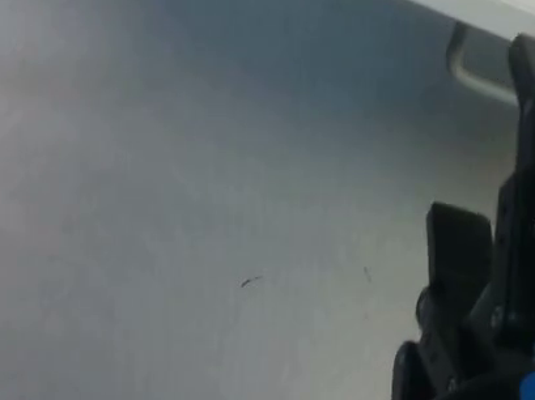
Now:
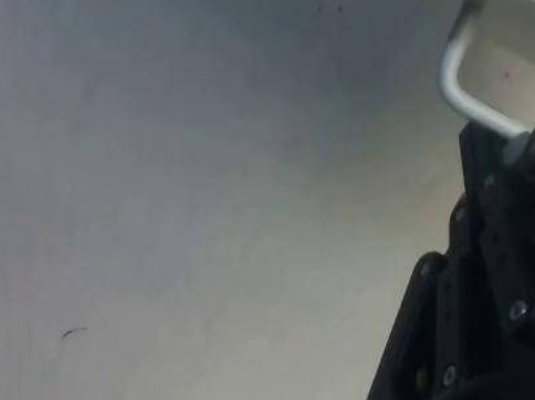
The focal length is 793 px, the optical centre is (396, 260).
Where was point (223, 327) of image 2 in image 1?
[381, 273]
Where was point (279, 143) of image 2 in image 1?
[423, 90]
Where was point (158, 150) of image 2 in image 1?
[313, 108]
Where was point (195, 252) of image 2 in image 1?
[351, 202]
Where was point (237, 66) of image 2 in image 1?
[379, 20]
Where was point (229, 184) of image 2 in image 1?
[379, 135]
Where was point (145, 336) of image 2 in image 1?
[312, 284]
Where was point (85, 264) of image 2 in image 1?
[256, 218]
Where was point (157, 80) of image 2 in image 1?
[308, 41]
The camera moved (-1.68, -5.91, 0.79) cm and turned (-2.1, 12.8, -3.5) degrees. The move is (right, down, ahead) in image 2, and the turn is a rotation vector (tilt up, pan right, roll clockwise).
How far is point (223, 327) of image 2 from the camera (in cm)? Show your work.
Match in image 1: (381, 273)
Lens distortion: small
With the camera's turn undone = (381, 273) rotated by (2.1, -12.8, 3.5) degrees = (200, 237)
Shift in y = 237 - 327 = -90 px
Pixels from centre = 237 - 260 = -23 px
Depth = (focal length * move down - pixels from centre * move ahead) / shift = (793 * (-5.91) - (-23) * 0.79) / (-90) = (-4686.63 - (-18.17)) / (-90) = -4668.46 / (-90) = 51.9 cm
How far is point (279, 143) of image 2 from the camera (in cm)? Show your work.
Match in image 1: (423, 90)
Lens distortion: small
With the camera's turn undone = (423, 90) rotated by (2.1, -12.8, 3.5) degrees = (255, 53)
Shift in y = 53 - 143 = -90 px
Pixels from centre = 53 - 260 = -207 px
Depth = (focal length * move down - pixels from centre * move ahead) / shift = (793 * (-5.91) - (-207) * 0.79) / (-90) = (-4686.63 - (-163.53)) / (-90) = -4523.1 / (-90) = 50.3 cm
